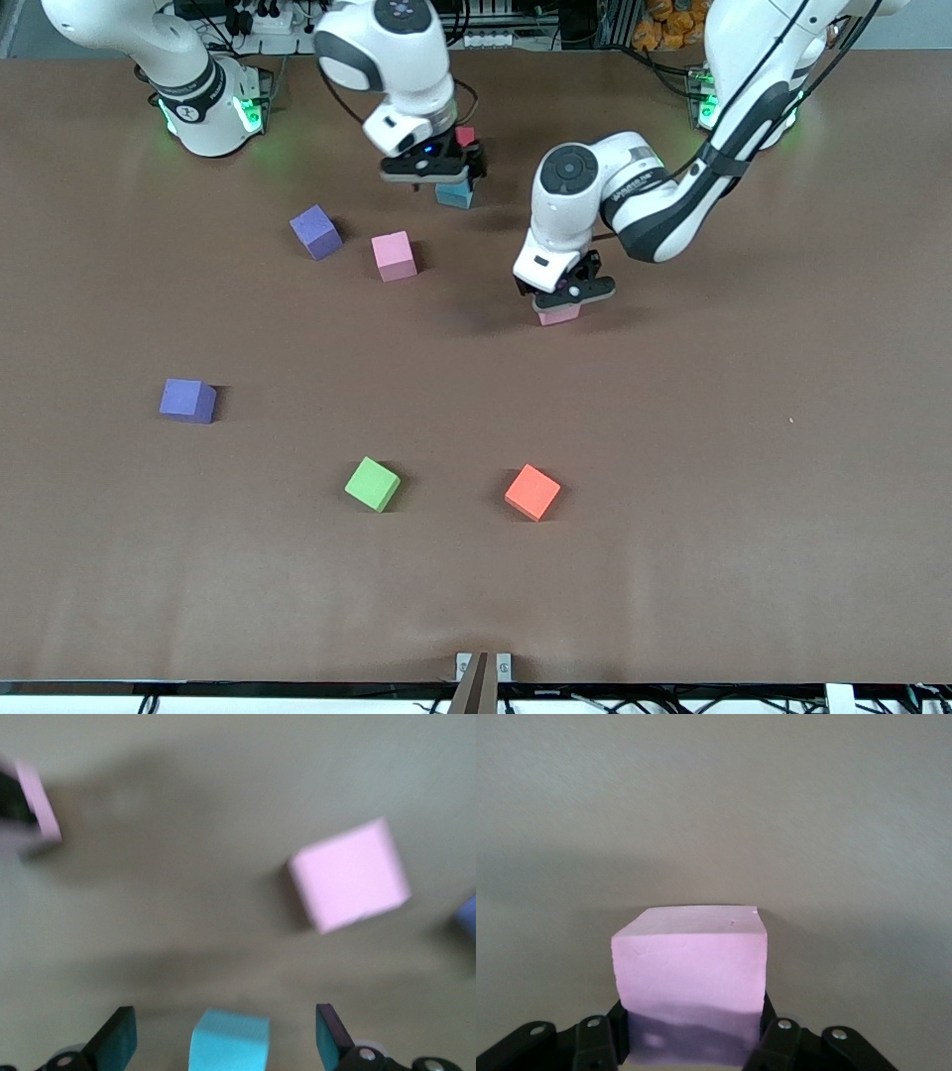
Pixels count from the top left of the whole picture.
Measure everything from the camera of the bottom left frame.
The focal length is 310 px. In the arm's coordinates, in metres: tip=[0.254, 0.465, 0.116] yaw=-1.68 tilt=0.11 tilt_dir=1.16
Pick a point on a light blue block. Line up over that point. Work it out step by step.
Light blue block: at (227, 1048)
Where the gripper would land: (247, 950)
Gap right in the image ≈ -0.008 m
Gap up in the image ≈ -0.054 m
Image right, in the arm's axes = (cos(yaw), sin(yaw)) = (cos(-1.68), sin(-1.68)) = (-0.109, -0.994)
Image up, in the arm's axes = (-sin(yaw), cos(yaw)) = (0.994, -0.109)
Move = gap right × image right + gap up × image up = -0.008 × (-0.109, -0.994) + (-0.054) × (0.994, -0.109) = (-0.053, 0.014) m
Goal = tip + move = (0.254, 0.465) + (-0.053, 0.014) = (0.201, 0.479) m
Distance to move = √((-0.053)² + 0.014²) = 0.055 m
Lined up to begin with (within 0.02 m)? 0.055 ≥ 0.02, so no
